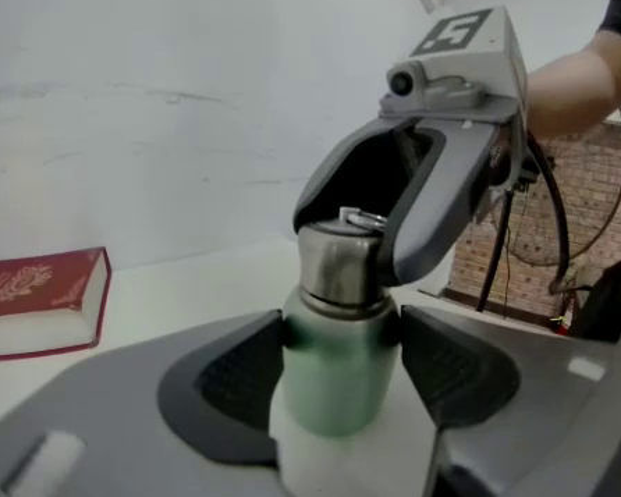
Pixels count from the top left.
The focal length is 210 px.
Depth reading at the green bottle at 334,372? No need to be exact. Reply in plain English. Relative to the camera, the green bottle at 334,372 sits at a depth of 9 centimetres.
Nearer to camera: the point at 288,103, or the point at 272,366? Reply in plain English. When the point at 288,103 and the point at 272,366 are compared by distance to the camera, the closer is the point at 272,366.
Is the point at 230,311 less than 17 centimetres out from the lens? No
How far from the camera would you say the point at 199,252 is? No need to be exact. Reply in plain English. The point at 199,252 has a depth from the camera of 39 centimetres.
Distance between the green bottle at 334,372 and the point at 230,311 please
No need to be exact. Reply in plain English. The distance separating the green bottle at 334,372 and the point at 230,311 is roughly 21 centimetres.
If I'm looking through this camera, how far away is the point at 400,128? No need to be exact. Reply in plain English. From the viewpoint of this photo, the point at 400,128 is 12 centimetres away.
